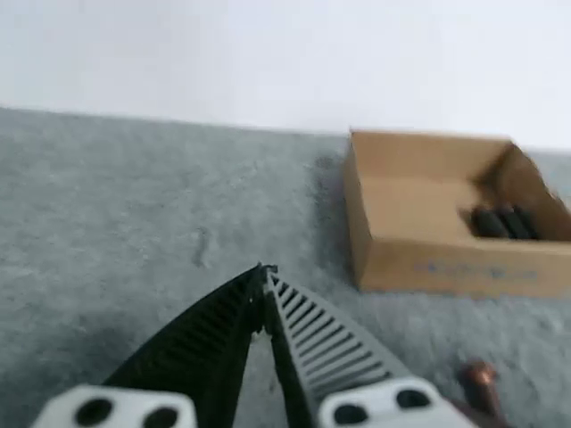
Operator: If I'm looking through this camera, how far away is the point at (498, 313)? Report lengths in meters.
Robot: 0.276 meters.
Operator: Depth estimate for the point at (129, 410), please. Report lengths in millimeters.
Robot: 73 millimeters.
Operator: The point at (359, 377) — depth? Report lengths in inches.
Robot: 3.4 inches.
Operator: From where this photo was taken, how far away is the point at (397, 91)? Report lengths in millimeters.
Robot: 428 millimeters.
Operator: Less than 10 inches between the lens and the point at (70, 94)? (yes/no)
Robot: No.
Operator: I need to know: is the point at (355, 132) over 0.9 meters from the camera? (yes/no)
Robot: No.
